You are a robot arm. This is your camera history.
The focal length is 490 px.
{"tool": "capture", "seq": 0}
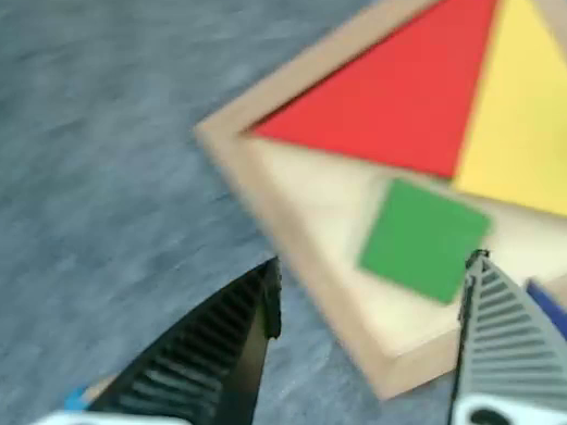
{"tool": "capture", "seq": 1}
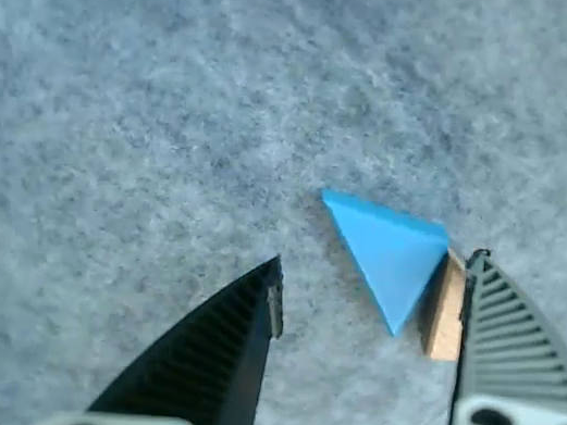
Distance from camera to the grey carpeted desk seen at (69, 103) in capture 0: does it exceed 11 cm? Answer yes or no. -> yes
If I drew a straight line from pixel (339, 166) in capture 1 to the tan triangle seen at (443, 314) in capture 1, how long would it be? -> Close to 4.9 cm.
